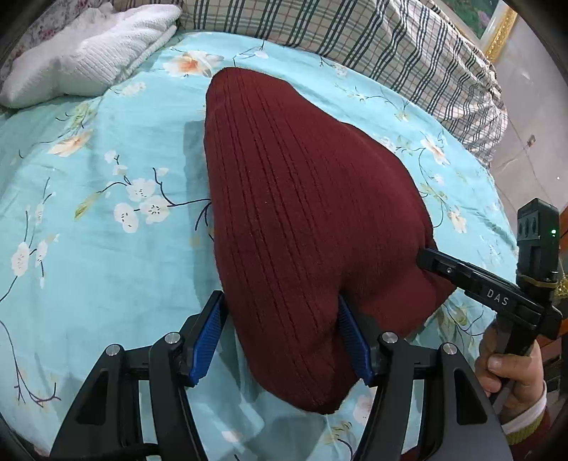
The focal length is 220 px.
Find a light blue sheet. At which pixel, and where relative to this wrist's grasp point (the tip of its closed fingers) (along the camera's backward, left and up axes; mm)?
[106, 227], offset (12, 122, 43)

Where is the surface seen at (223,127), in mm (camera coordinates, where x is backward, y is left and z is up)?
(-132, 38, 76)

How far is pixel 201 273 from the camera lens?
133 millimetres

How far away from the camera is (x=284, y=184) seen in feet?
0.356

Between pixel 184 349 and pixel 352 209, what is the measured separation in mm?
107

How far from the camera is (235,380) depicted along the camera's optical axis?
10.5 centimetres

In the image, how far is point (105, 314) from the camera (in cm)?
9.5

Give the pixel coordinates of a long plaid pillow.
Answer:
(373,38)

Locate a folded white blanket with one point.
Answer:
[88, 60]

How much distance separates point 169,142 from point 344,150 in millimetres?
162

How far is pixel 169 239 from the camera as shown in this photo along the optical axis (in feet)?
0.446

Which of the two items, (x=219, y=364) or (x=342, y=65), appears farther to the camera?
(x=342, y=65)

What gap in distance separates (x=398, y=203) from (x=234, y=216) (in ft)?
0.392

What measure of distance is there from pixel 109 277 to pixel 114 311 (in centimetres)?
2.2

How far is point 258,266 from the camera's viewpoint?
0.098 metres

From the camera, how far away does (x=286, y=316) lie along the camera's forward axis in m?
0.091

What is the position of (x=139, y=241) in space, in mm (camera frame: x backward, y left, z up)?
(-126, 94, -2)

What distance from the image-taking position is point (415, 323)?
0.449 ft

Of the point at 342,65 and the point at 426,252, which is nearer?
the point at 426,252

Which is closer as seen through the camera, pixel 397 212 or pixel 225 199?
pixel 225 199
